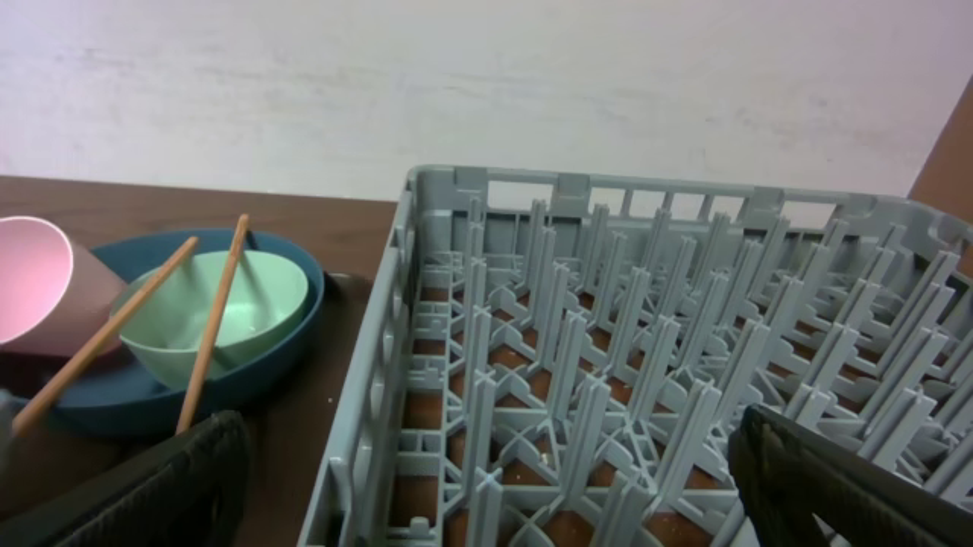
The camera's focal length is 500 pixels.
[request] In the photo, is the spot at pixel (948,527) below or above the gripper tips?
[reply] below
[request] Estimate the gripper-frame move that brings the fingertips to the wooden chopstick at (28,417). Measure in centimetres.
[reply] left by 21.0, down by 8.4, forward by 10.4
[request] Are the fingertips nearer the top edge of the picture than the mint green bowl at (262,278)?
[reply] no
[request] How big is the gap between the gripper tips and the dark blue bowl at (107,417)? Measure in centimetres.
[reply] 25.3
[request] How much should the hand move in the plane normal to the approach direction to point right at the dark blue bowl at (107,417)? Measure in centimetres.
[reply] left by 19.5, down by 10.3
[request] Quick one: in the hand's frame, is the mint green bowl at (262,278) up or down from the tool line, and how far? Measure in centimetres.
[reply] down by 9.0
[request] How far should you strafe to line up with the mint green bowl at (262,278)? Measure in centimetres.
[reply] left by 16.9
